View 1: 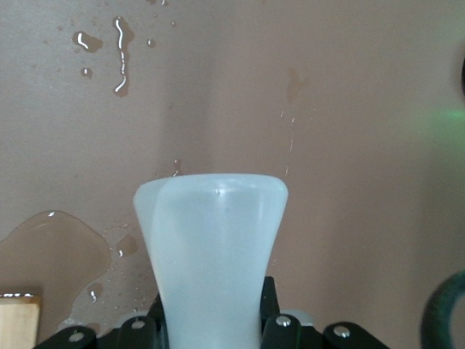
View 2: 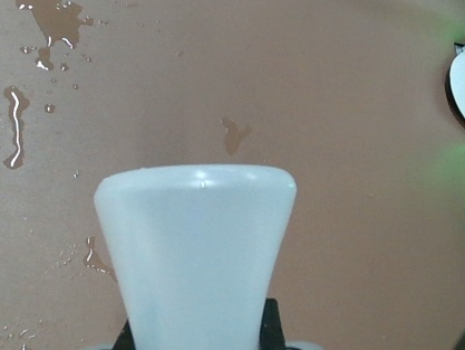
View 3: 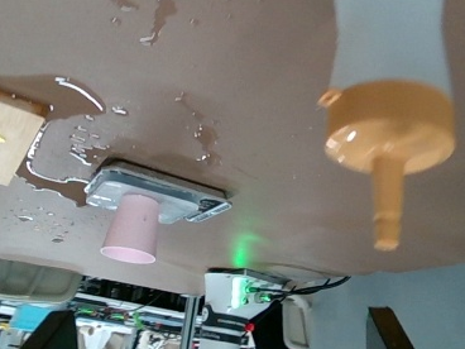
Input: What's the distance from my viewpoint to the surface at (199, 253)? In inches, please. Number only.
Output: 48.7
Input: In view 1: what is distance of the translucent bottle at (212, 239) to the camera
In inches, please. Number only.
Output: 4.8
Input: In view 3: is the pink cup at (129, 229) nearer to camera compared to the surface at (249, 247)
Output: Yes
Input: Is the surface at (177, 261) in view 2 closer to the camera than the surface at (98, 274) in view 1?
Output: Yes
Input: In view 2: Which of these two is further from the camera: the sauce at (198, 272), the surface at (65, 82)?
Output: surface at (65, 82)
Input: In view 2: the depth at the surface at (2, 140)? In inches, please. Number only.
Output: 13.9
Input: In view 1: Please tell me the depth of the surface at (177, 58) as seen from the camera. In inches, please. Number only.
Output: 13.3
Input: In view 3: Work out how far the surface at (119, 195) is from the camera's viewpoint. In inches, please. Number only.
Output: 28.8
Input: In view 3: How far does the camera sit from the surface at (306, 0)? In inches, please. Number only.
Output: 13.8
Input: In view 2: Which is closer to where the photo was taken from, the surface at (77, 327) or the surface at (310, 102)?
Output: surface at (77, 327)
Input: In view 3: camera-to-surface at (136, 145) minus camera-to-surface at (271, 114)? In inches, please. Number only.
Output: 5.1
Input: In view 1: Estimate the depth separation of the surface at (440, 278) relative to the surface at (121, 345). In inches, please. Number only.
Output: 17.6
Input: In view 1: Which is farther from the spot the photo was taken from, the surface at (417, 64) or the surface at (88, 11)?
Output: surface at (417, 64)
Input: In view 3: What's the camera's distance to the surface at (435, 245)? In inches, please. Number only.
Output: 35.7
